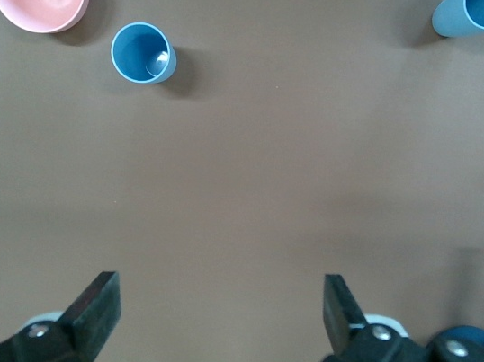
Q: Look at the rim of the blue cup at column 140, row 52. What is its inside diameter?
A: 7.3 cm
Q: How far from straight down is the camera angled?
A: 12 degrees
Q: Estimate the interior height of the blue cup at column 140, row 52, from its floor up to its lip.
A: 10.6 cm
